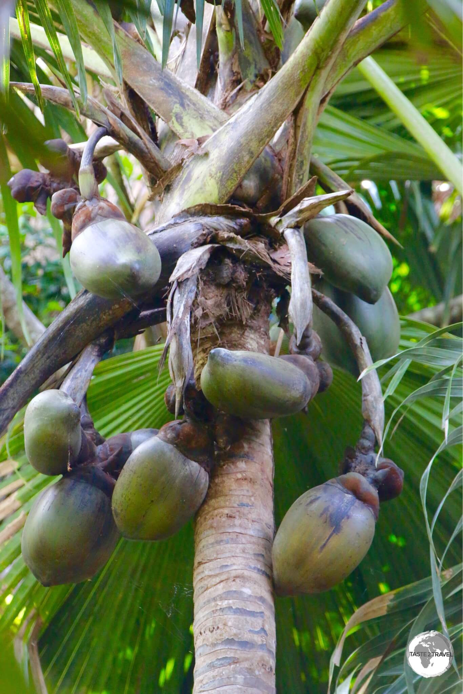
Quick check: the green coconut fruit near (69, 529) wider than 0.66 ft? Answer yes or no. yes
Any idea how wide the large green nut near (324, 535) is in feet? 0.8
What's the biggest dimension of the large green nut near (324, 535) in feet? 1.2
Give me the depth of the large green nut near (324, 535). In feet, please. 9.3
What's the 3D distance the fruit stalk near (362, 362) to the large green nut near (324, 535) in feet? 2.0
